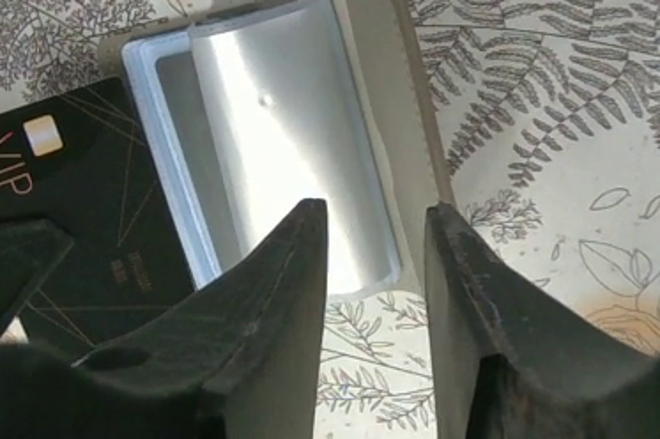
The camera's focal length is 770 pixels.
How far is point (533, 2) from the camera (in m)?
0.226
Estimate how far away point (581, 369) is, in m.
0.072
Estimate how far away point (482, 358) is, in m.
0.076
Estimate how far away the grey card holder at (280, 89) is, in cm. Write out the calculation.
Physical span ~ 8.5 cm
Edges: (163, 187), (434, 125)
Span in pixels = sqrt((434 - 163)**2 + (187 - 125)**2) = 278 px
Distance = focal length * physical span / span in pixels = 770 * 8.5 / 278 = 23.5 cm
